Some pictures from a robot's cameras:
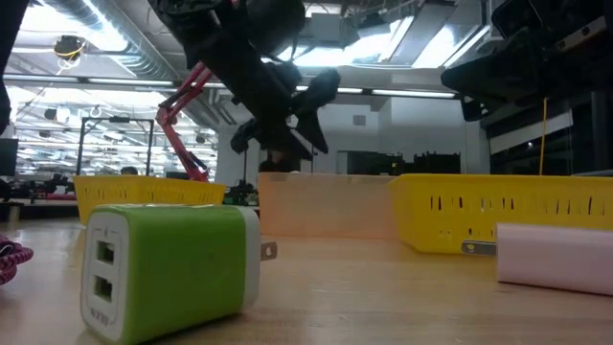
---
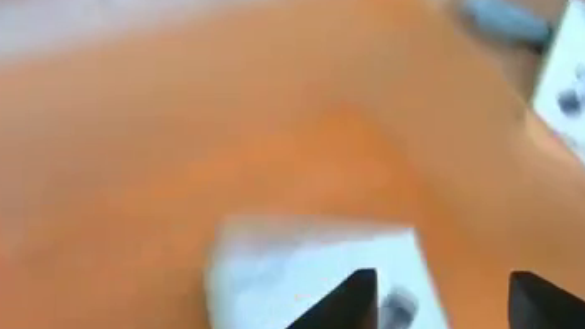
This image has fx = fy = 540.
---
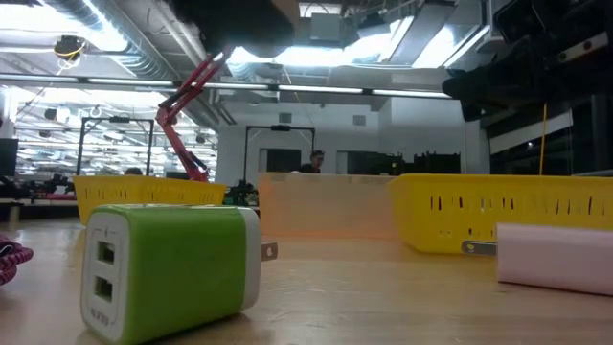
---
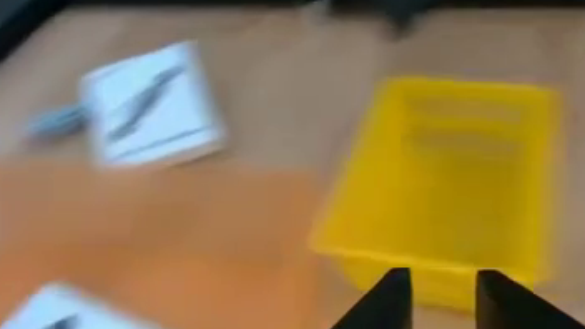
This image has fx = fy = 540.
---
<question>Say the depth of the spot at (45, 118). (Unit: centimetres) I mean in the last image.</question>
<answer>Roughly 47.8 centimeters.</answer>
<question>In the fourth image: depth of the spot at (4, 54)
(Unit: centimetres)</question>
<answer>The depth is 60.7 centimeters.</answer>
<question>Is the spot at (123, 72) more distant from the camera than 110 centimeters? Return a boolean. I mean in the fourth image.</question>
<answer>False</answer>
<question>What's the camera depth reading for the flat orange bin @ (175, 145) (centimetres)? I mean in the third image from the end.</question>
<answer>Around 23.9 centimeters.</answer>
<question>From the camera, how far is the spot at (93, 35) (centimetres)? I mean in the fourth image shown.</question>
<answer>Roughly 61.0 centimeters.</answer>
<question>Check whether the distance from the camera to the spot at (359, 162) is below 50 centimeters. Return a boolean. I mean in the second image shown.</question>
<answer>True</answer>
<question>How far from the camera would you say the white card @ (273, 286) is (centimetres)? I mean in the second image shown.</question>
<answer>Depth: 18.9 centimeters.</answer>
